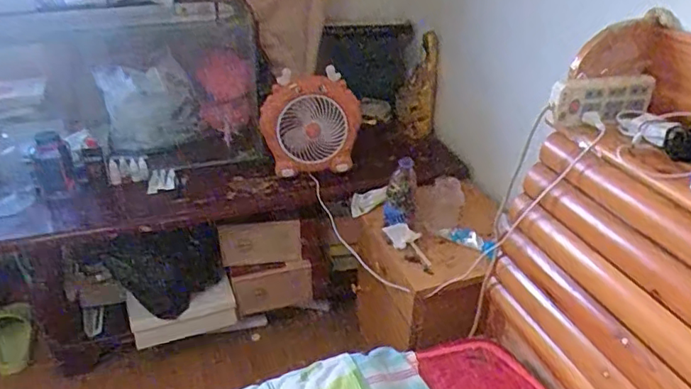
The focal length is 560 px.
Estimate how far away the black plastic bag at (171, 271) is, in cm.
143.8
